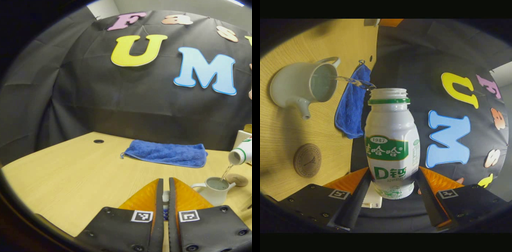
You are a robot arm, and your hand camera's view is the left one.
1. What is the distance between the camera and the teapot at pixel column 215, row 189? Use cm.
Roughly 15.0 cm
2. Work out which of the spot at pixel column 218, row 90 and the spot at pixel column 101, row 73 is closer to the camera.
The spot at pixel column 218, row 90
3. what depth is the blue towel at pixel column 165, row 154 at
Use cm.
Roughly 47.9 cm
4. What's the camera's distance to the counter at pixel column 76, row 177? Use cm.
Roughly 30.9 cm
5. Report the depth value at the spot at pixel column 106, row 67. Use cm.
Roughly 69.0 cm
